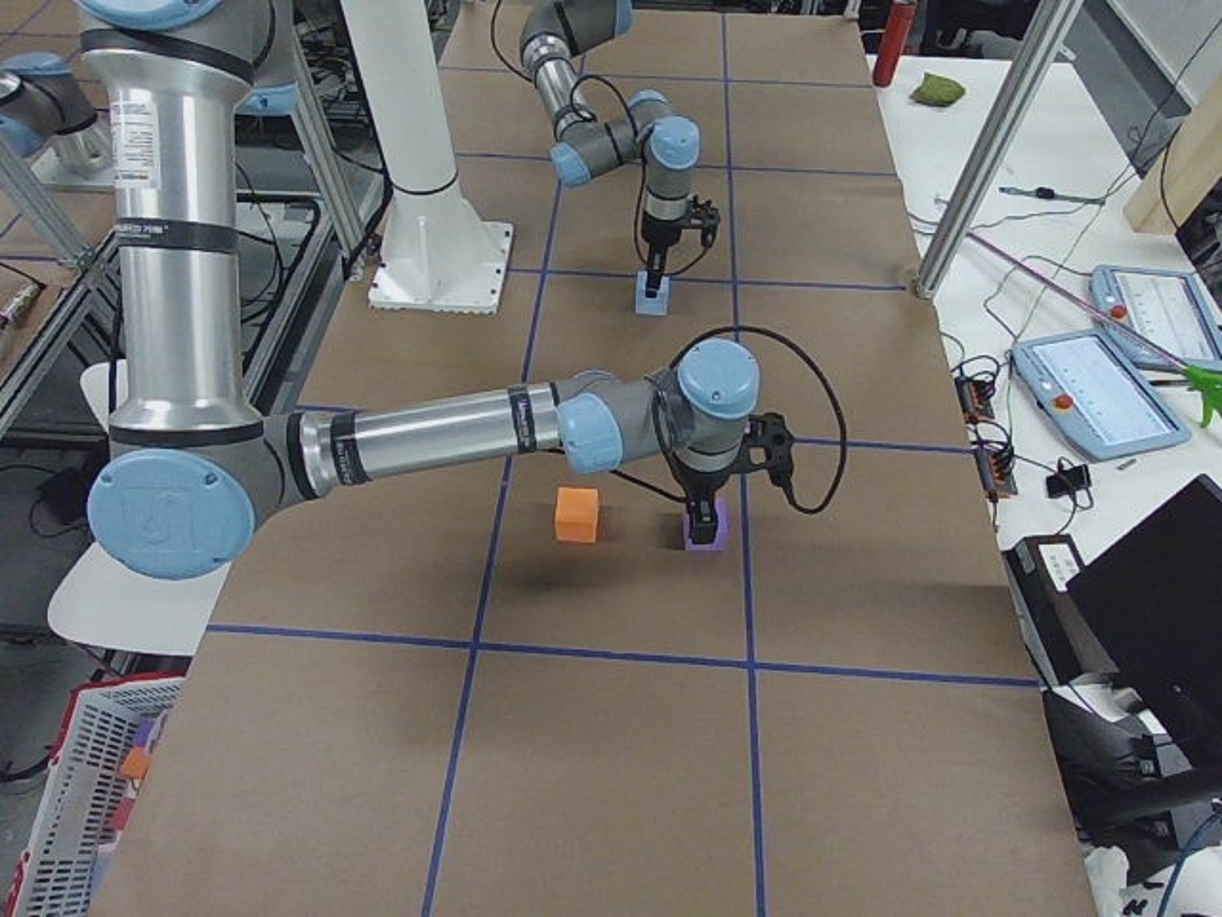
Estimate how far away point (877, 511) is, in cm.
115.0
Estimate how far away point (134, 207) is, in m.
0.541
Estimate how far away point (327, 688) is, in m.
0.984
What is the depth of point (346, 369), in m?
1.316
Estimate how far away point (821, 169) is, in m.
1.697
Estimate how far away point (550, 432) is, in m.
0.771
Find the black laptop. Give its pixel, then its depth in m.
(1154, 598), 0.865 m
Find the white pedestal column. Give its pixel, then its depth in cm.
(436, 251), 136.4 cm
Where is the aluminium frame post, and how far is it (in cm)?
(1045, 44), 101.9 cm
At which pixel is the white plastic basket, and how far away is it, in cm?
(69, 837), 149.1 cm
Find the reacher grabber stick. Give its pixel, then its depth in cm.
(1207, 379), 134.6 cm
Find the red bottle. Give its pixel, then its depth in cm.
(894, 41), 198.6 cm
